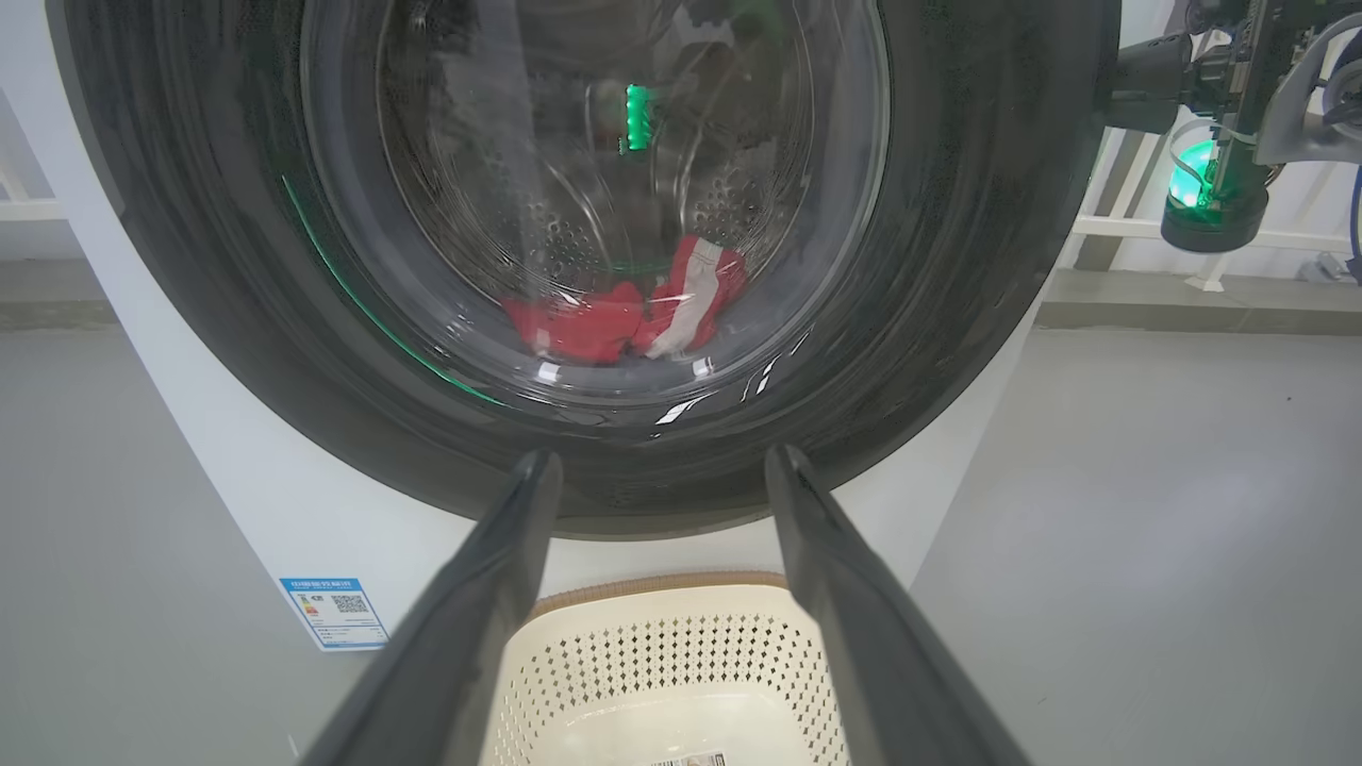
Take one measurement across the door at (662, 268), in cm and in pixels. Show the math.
True size ≈ 45.4 cm
Endpoints: (150, 268), (1050, 268)
Size in the image = 1050 − 150 = 900 px
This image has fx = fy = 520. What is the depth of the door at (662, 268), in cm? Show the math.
Distance = focal length × true size ÷ size in the image = 520 × 45.4 ÷ 900 = 26.2 cm
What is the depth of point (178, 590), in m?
0.576
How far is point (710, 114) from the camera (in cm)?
32.2
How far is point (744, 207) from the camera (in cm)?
36.4
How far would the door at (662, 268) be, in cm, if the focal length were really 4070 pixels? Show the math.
Distance = focal length × true size ÷ size in the image = 4070 × 45.4 ÷ 900 = 205.3 cm
